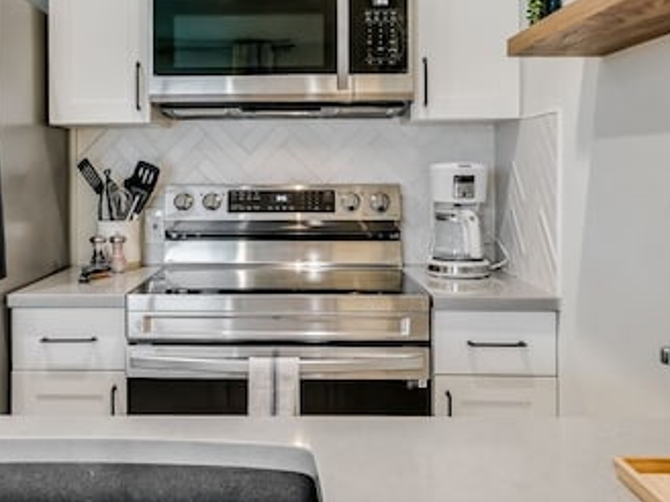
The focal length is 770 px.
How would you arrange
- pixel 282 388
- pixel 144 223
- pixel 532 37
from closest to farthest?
pixel 532 37
pixel 282 388
pixel 144 223

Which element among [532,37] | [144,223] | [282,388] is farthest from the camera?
[144,223]

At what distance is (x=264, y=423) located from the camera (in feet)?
3.55

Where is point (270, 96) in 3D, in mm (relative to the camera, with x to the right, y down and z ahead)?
(-203, -485, 2365)

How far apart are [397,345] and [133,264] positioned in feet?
3.41

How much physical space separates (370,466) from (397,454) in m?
0.05

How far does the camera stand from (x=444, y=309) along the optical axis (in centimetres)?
221

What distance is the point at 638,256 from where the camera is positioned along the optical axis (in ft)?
5.28

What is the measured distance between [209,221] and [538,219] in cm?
113

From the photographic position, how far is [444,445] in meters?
1.01

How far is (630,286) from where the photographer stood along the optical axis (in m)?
1.66

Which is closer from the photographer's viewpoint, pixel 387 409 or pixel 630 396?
pixel 630 396

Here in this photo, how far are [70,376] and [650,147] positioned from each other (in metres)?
1.62

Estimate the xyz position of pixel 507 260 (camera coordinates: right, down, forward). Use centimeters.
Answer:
(56, 2, 263)

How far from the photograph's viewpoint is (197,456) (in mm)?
984

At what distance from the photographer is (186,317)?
85.5 inches

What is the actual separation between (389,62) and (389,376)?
0.95 meters

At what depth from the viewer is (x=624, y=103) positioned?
1628 mm

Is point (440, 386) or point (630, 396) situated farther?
point (440, 386)

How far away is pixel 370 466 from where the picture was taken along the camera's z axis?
0.94m

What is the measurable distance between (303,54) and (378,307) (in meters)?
0.82

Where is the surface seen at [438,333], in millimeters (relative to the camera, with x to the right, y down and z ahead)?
(280, 224, 2220)

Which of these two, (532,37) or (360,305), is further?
(360,305)
